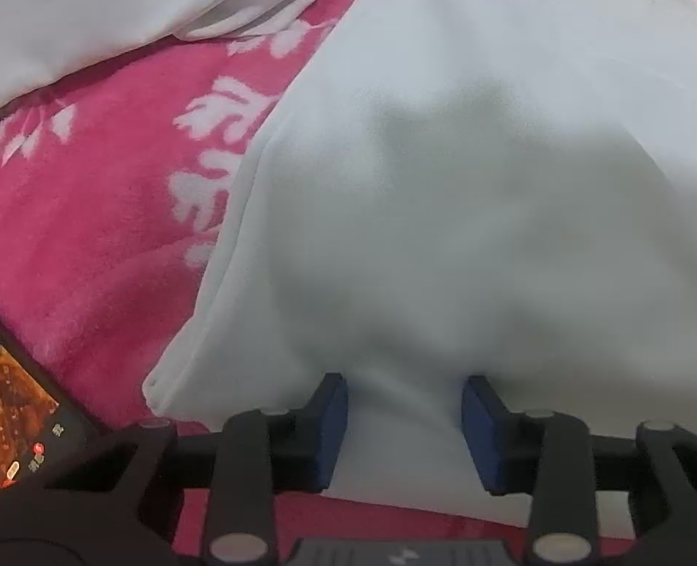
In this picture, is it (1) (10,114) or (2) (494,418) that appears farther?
(1) (10,114)

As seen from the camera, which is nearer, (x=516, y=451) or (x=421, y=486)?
(x=516, y=451)

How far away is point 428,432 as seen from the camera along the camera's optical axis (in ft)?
0.487

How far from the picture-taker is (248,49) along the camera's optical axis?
8.69 inches

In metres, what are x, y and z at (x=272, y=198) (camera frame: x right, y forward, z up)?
(-0.021, 0.151, 0.023)

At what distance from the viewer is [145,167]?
0.195 metres

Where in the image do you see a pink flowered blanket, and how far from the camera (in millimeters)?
(88, 141), 199 millimeters

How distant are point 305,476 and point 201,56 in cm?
18.7

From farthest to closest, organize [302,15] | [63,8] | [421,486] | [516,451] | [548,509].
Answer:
1. [302,15]
2. [63,8]
3. [421,486]
4. [516,451]
5. [548,509]

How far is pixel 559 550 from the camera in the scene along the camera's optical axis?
5.9 cm

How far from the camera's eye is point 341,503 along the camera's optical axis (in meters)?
0.152

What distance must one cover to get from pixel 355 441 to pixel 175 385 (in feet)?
0.183

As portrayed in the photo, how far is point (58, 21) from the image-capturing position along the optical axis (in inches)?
7.59

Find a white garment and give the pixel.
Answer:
(581,198)

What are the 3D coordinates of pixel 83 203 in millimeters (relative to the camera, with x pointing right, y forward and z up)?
(-100, 189, 29)

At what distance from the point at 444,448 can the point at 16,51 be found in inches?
8.92

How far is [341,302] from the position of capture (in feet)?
0.496

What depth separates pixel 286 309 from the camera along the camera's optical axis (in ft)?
0.502

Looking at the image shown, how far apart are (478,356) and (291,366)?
52mm
